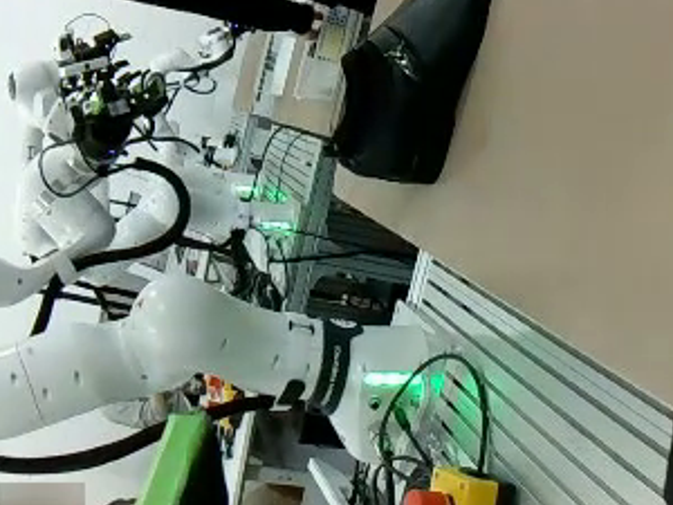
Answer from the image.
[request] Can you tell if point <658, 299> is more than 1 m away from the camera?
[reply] no
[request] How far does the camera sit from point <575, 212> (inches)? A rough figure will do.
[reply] 21
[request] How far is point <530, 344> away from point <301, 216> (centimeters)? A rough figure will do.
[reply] 129
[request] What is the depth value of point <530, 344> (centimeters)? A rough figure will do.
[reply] 84
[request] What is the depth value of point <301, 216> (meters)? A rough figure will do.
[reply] 2.08
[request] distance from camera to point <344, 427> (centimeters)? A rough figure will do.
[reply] 106
